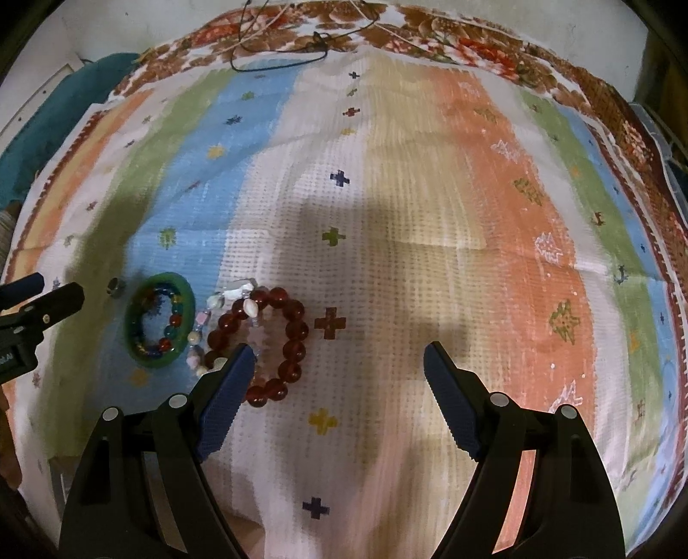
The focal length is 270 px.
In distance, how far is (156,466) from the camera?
115mm

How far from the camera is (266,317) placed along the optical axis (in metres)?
0.16

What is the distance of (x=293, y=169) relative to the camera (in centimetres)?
20.4

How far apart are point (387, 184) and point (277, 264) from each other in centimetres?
10.7

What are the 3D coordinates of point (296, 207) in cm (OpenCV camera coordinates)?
(-3.5, -5.5, 19.0)

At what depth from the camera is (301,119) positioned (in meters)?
0.25

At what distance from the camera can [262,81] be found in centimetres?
29.2

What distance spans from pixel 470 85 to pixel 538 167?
7.70 inches

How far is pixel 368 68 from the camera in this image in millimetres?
295

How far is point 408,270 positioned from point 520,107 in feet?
1.29

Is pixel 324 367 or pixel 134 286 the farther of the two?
pixel 134 286

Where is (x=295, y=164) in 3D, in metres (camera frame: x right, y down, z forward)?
(-0.041, -0.099, 0.206)

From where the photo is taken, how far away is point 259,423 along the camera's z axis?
133mm

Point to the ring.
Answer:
(114, 285)

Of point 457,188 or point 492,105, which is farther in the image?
point 492,105

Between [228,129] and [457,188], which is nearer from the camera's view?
[457,188]

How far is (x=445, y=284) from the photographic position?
16.6cm

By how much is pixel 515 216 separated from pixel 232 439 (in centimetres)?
27.4
